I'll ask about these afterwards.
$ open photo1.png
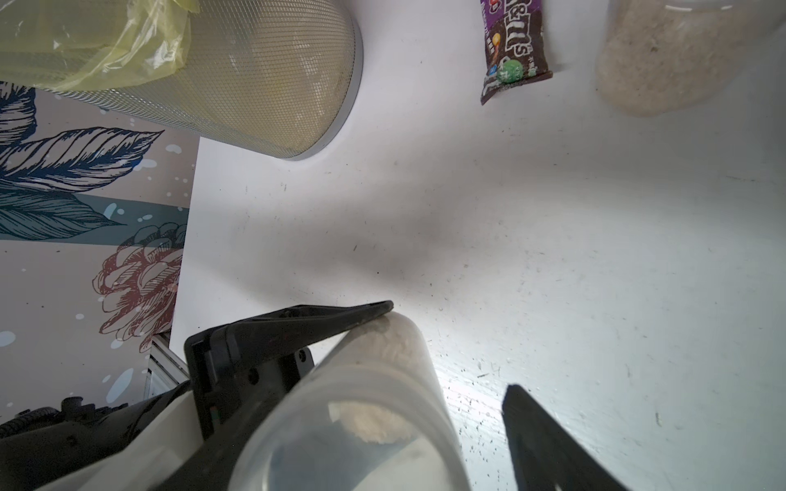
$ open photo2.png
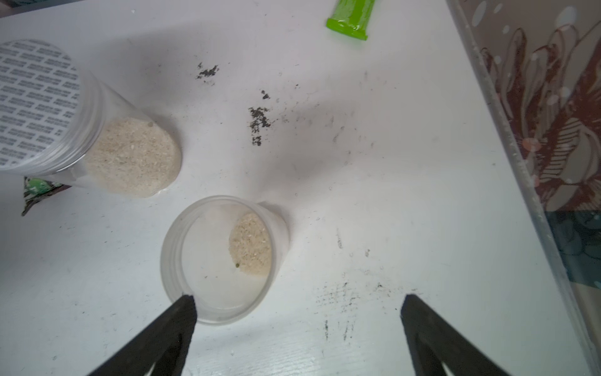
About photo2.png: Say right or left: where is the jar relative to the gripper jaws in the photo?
left
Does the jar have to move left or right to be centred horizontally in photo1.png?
left
